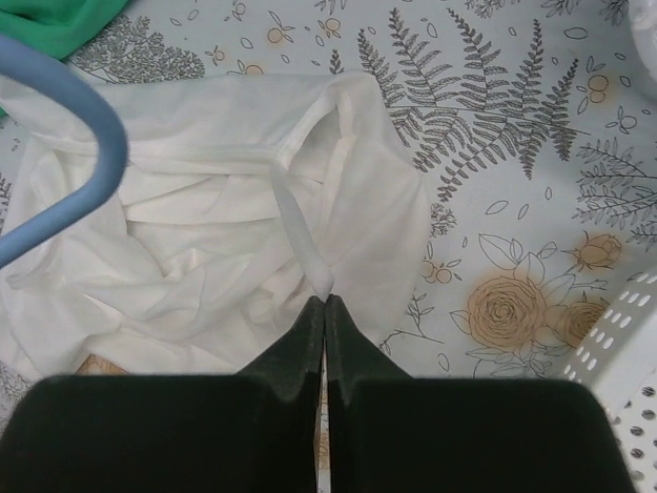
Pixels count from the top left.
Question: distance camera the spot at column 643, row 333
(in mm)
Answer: 131 millimeters

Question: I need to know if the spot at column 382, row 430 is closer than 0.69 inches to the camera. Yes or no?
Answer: No

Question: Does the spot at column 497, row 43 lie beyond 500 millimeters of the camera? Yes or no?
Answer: No

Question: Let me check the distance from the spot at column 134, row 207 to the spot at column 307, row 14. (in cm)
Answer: 15.4 centimeters

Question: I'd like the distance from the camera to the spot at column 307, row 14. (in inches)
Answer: 9.1 inches

